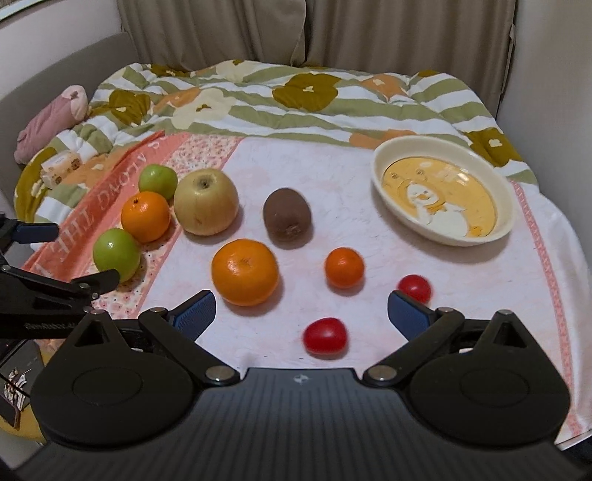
gripper aperture needed for the large orange at (x=245, y=273)? about 0.057 m
how far away is the smaller green apple at (x=115, y=249) from the camera in this shot about 0.229 m
Which of these is closer to the viewer: the large orange at (x=245, y=273) or the cream bowl? the large orange
